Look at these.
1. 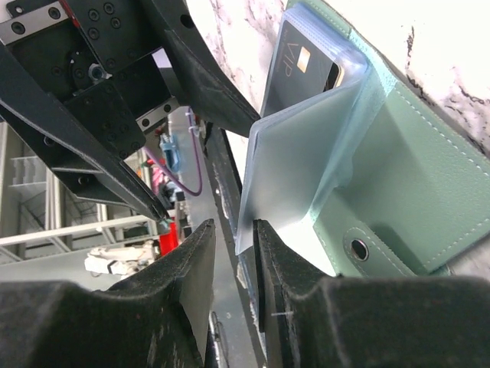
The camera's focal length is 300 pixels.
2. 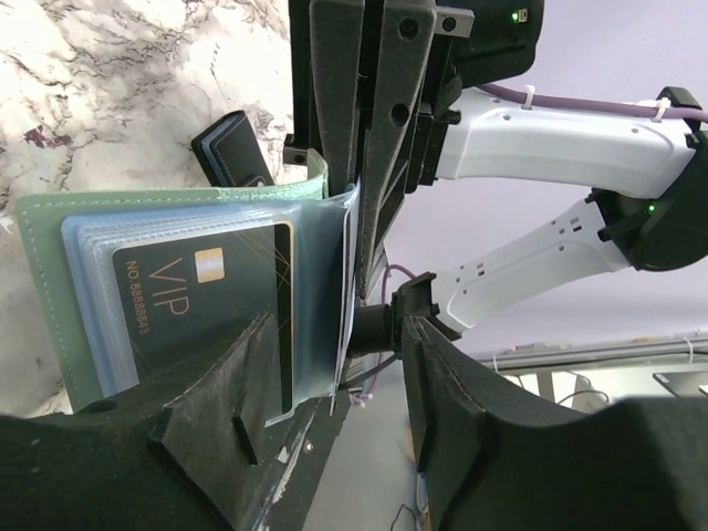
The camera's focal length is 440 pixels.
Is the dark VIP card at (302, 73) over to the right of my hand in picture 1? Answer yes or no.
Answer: Yes
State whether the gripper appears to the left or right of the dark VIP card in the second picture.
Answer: right
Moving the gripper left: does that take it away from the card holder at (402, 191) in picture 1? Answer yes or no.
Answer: Yes
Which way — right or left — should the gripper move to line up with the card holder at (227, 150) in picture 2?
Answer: left
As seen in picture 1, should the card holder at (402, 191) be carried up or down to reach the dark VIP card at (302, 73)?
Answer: up
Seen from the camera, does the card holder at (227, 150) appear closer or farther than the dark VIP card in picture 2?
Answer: farther
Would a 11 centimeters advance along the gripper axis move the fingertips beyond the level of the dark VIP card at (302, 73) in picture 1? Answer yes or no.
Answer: Yes
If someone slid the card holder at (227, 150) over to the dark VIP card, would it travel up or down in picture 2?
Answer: down
